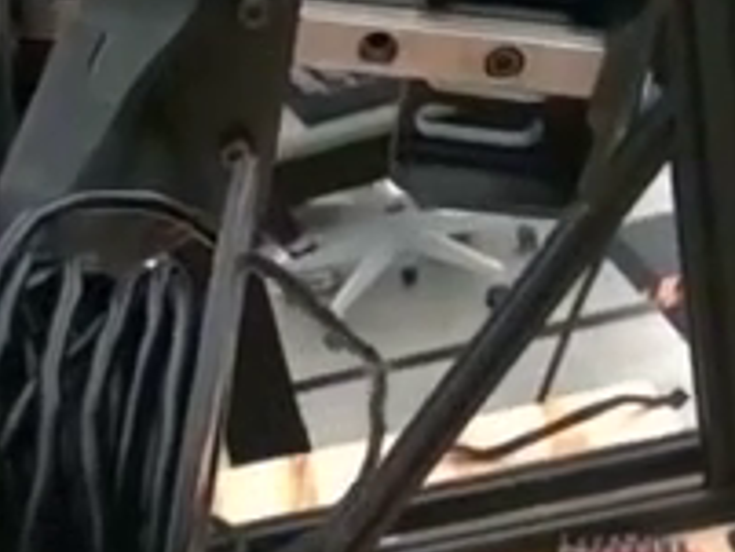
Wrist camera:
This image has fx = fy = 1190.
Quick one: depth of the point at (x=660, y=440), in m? 0.719 metres, roughly.
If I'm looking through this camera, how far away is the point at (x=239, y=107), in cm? Depth: 17.4 centimetres.
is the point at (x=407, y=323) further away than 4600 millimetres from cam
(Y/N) N
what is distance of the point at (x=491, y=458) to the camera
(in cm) Around 77.0 centimetres.
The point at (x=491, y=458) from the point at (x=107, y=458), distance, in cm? Just about 67.8 centimetres.
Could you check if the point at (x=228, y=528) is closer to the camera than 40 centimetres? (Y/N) N
